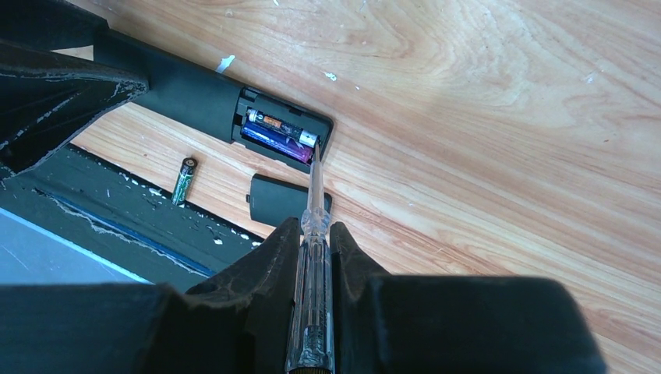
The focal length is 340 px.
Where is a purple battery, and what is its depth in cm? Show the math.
Location: (267, 136)
Endpoints: (244, 125), (310, 157)
Apparent size = sqrt((310 - 244)^2 + (157 - 125)^2) = 73 px
Physical size ≈ 4.4 cm
Distance = focal length * physical size / apparent size = 340 * 4.4 / 73 = 20.5 cm
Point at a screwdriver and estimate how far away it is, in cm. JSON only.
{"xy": [310, 347], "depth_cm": 8.4}
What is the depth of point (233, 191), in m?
0.24
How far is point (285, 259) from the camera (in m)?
0.10
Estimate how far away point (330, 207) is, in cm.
22.5
